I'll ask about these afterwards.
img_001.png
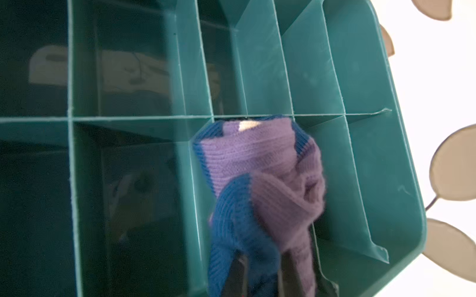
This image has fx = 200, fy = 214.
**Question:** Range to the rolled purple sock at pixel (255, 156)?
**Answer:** Around 8.6 centimetres.

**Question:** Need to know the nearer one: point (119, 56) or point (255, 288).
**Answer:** Point (255, 288).

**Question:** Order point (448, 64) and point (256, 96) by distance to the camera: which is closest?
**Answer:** Point (256, 96).

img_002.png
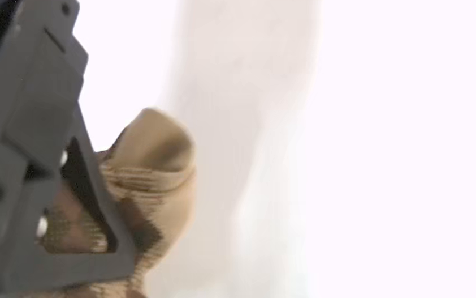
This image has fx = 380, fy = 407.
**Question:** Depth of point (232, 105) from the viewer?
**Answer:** Around 25.8 centimetres.

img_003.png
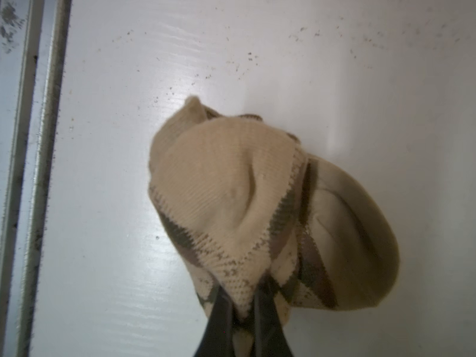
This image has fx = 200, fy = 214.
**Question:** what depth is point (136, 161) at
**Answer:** Around 13.0 centimetres.

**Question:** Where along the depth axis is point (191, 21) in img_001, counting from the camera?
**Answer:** Around 13.4 centimetres.

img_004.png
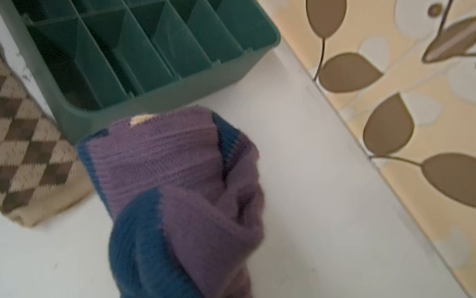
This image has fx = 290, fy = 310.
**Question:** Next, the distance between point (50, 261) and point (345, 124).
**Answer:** Around 49.8 centimetres.

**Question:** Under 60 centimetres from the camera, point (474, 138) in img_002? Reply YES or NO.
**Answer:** YES.

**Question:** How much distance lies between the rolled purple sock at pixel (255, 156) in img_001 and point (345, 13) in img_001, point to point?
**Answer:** Around 20.4 centimetres.

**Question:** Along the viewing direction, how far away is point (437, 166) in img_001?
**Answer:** Around 27.2 centimetres.

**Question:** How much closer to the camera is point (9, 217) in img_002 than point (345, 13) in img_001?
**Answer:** 12.3 centimetres.

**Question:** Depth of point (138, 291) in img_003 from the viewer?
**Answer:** Around 13.2 centimetres.

